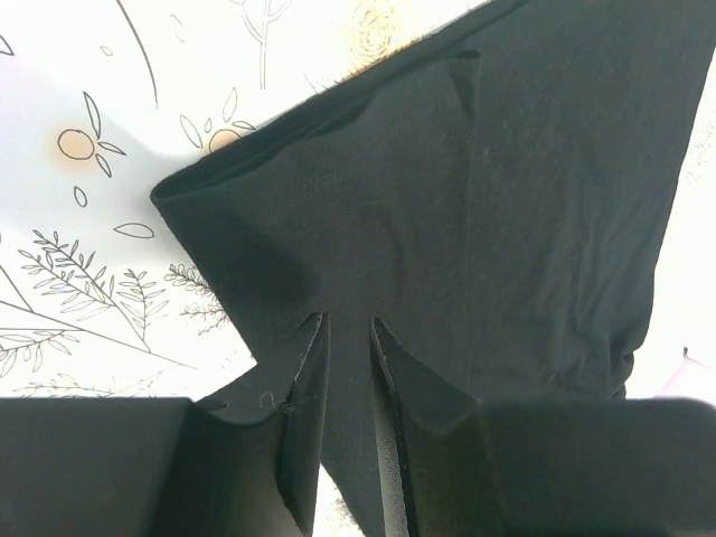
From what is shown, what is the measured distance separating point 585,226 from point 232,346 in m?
0.26

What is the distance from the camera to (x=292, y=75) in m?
0.14

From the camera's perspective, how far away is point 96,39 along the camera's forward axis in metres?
0.11

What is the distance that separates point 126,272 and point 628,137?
304 millimetres

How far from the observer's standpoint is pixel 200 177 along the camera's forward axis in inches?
5.44

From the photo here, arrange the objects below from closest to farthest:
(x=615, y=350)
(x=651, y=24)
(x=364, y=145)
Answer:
(x=364, y=145) < (x=651, y=24) < (x=615, y=350)

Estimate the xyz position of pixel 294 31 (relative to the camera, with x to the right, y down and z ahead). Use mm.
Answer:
(-17, -75, 135)

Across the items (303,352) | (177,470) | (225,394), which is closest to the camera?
(177,470)

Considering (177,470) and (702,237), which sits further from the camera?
(702,237)

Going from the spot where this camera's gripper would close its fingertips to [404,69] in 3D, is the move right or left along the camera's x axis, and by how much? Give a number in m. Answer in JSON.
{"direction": "right", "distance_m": 0.022}

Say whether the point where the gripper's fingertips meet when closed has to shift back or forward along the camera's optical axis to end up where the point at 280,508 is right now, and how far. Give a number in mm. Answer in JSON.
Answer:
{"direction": "back", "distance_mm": 84}

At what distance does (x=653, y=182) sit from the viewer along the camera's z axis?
338mm

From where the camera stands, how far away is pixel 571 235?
11.75 inches

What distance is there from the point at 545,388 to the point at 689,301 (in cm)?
34.6

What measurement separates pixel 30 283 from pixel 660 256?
508 mm

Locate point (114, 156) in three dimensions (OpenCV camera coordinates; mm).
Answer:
(-66, -33, 123)

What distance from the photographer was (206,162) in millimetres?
137

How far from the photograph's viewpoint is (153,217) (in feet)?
0.45

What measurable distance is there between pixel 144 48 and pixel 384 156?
3.66 inches

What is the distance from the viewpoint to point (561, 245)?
0.30 metres

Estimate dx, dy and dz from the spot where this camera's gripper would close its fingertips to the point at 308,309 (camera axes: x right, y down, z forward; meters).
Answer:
(-0.016, -0.002, 0.042)

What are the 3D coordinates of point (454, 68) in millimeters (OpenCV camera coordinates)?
(42, -81, 173)

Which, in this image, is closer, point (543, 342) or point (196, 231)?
point (196, 231)

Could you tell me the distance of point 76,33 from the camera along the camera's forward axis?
0.348 ft

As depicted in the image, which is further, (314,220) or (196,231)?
(314,220)

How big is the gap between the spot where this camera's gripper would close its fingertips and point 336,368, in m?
0.08

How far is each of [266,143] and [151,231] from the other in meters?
0.05
